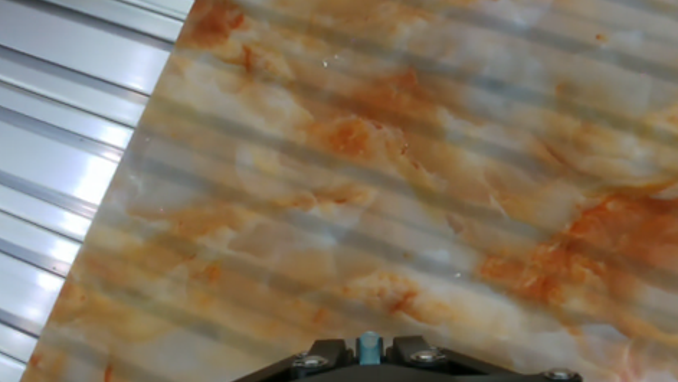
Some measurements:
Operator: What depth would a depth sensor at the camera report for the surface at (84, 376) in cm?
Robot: 40.7
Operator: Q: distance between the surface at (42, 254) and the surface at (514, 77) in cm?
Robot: 32.0
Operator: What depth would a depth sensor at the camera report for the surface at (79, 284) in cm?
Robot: 41.9
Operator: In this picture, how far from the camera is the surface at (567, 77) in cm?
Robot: 39.7
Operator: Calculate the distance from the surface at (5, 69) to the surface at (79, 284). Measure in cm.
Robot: 16.1
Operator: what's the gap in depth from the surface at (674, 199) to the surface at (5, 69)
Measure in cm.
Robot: 8.6
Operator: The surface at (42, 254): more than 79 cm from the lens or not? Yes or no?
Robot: no
